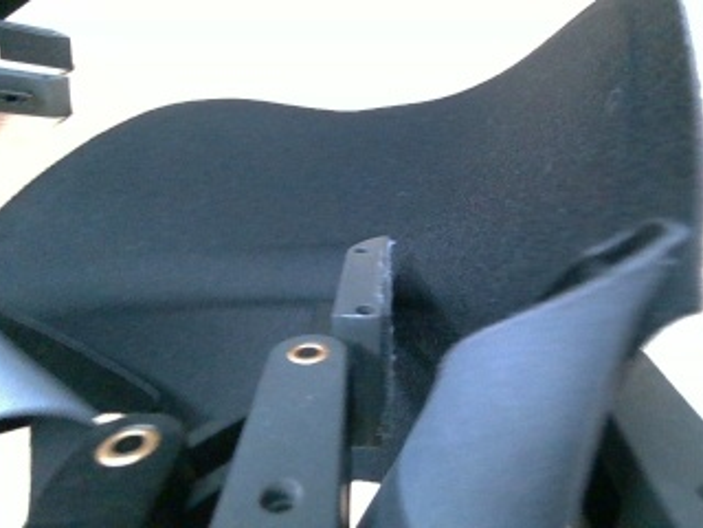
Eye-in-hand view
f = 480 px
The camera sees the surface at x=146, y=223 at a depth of 0.224 m.
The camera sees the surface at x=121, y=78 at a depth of 0.319 m.
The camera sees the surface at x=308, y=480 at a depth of 0.051 m.
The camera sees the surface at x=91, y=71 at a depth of 0.342 m.
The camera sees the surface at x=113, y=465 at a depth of 0.055 m.
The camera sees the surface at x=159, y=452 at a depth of 0.057 m.
